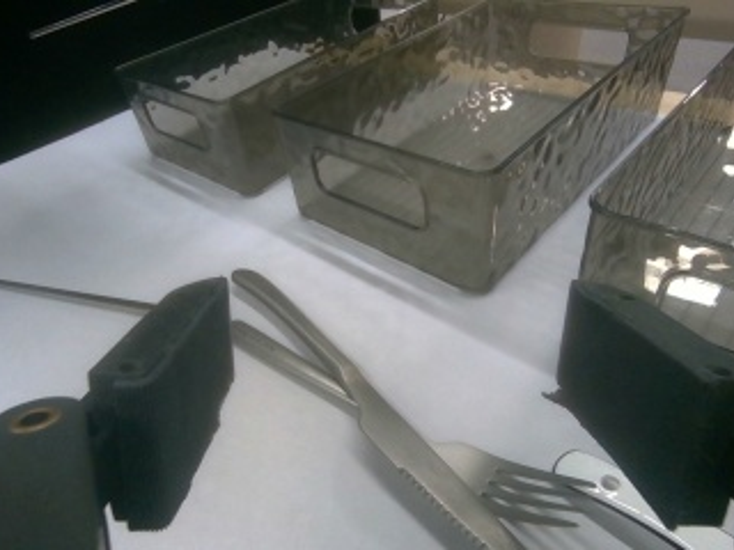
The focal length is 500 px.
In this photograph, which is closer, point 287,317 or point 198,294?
point 198,294

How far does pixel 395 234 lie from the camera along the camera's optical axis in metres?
0.29

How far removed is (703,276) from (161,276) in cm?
28.6

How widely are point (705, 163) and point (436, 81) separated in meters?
0.20

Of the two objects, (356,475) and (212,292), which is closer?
(212,292)

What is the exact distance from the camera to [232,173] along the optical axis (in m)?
0.37

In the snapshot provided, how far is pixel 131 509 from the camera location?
0.07 metres

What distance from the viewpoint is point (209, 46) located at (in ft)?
1.50

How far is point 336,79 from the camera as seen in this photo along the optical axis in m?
0.33

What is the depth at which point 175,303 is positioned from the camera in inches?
3.36

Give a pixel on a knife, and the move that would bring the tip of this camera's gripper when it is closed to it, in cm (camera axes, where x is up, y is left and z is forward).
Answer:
(414, 452), offset (-6.1, -1.3, 8.3)

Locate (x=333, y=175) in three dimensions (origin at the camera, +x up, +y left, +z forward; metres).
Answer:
(0.061, 0.020, 0.303)

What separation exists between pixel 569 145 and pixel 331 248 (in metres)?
0.15

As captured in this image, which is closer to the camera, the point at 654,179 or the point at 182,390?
the point at 182,390

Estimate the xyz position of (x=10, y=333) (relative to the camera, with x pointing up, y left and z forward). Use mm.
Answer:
(-35, 216, 291)

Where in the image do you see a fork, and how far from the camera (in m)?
(521, 489), 0.189 m

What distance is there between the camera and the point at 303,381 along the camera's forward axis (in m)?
0.24

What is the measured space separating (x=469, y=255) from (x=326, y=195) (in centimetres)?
10.2

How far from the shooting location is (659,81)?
14.27 inches
